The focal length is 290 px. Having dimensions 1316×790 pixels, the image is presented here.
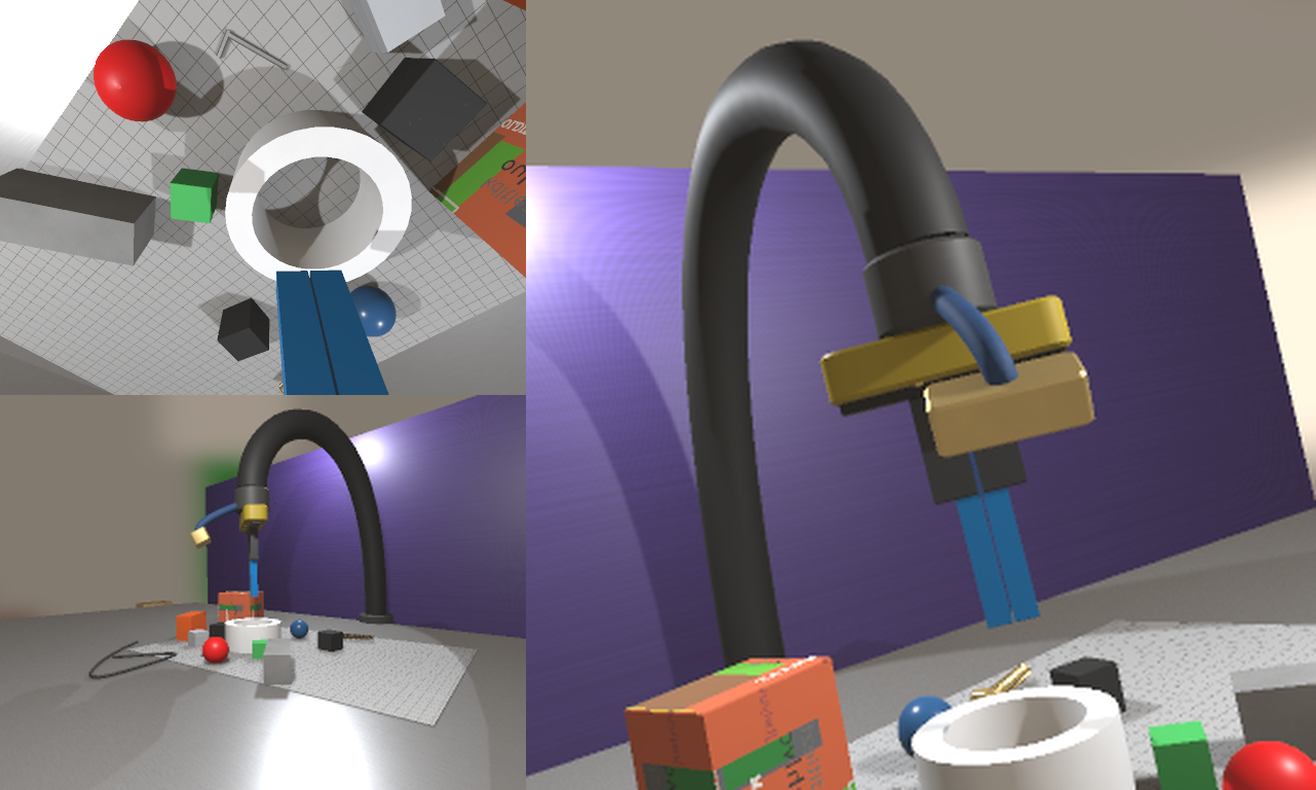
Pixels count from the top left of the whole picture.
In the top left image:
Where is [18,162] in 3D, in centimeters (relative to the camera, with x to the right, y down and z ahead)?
(-18.1, -2.6, 21.1)

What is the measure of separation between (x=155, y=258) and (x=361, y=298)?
17.4 cm

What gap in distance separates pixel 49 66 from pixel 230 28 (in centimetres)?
11.8

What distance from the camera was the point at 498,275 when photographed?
0.794 ft

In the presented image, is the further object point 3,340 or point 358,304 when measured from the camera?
point 3,340

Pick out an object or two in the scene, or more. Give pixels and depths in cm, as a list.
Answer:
- cube (244, 330): 23.6 cm
- hex key (249, 46): 16.8 cm
- block (193, 195): 18.7 cm
- ball (135, 80): 14.3 cm

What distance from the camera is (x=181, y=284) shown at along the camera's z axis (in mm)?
258

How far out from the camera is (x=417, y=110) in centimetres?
14.8

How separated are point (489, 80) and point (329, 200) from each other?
0.402 ft

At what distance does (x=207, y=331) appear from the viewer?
0.939 feet

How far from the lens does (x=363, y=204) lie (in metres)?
0.196

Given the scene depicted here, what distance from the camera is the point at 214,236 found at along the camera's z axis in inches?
9.19

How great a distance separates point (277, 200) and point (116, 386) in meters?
0.309

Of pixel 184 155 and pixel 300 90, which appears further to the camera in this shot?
pixel 184 155

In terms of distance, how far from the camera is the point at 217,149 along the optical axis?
0.200 meters

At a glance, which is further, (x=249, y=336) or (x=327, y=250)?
(x=249, y=336)

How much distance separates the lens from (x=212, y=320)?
0.913 ft

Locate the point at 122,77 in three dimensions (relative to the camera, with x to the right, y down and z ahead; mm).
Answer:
(-69, -59, 141)
